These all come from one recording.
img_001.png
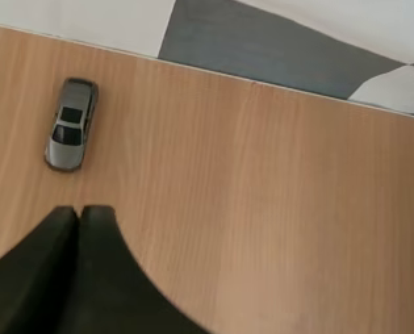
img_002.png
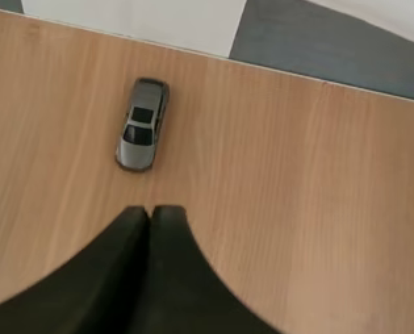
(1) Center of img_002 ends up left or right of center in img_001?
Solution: Left
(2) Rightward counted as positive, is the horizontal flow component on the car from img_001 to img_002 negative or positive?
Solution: Positive
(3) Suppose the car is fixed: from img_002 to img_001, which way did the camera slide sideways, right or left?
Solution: Right
